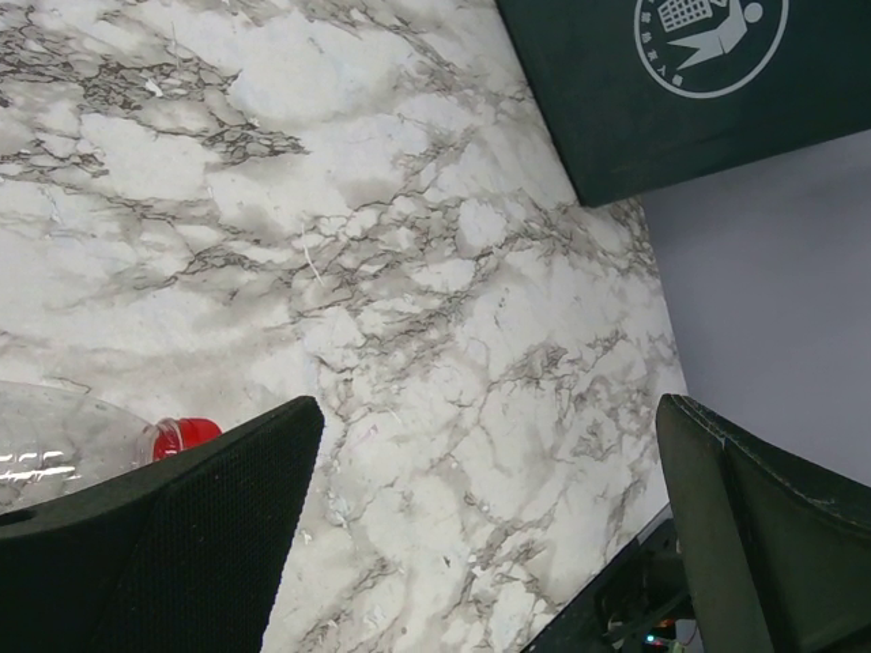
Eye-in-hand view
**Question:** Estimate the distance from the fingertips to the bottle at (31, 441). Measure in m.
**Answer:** 0.207 m

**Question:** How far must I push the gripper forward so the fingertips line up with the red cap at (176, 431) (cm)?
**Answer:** 4.2 cm

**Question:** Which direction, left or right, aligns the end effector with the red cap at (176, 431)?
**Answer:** left

